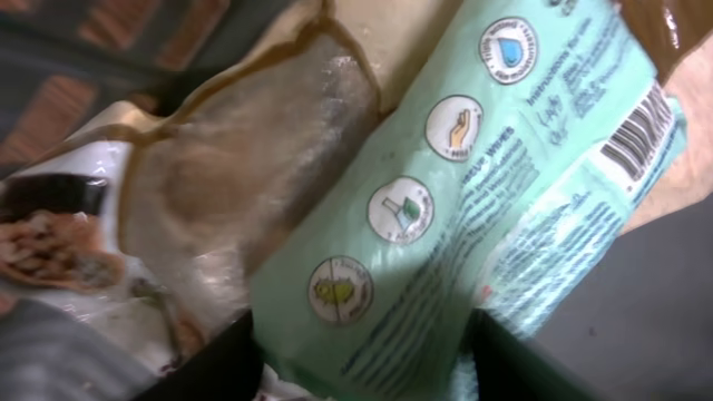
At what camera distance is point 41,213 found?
0.319ft

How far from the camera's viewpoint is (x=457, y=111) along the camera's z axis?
7.5 centimetres

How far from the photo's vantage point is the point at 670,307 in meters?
0.135

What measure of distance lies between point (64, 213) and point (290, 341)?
0.254ft

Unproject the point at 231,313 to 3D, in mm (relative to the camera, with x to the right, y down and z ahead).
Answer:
(-36, 32, 103)

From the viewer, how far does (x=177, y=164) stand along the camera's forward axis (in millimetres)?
104

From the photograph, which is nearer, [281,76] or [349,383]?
[349,383]

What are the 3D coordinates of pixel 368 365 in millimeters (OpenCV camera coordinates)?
(2, 34, 74)

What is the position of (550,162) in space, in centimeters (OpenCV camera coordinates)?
(4.4, -0.9, 8.2)

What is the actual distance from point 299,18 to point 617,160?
0.284 feet

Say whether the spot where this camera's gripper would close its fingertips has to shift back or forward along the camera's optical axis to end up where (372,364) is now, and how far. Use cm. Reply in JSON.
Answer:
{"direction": "back", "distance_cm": 2.1}

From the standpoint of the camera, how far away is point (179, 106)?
0.106 m

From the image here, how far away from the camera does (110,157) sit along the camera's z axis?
101 millimetres

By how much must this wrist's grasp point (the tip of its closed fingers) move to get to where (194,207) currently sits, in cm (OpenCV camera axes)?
(-4.6, -3.2, 0.8)

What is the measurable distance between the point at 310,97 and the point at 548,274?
73 millimetres

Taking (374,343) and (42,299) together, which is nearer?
(374,343)

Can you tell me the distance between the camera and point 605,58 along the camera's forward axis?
82 millimetres

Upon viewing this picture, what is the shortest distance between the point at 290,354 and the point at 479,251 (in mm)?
46

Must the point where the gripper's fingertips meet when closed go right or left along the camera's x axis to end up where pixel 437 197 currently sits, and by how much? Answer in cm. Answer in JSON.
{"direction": "right", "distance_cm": 1.7}

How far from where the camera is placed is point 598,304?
0.136 meters

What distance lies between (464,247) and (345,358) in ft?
0.111

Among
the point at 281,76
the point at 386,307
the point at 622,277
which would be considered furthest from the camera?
the point at 622,277

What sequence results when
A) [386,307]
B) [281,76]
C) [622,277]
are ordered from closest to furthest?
[386,307]
[281,76]
[622,277]

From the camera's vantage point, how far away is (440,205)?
0.247ft

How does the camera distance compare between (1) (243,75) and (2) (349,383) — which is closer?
(2) (349,383)

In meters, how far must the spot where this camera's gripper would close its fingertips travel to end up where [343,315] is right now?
0.025

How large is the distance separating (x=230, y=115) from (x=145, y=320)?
0.068m
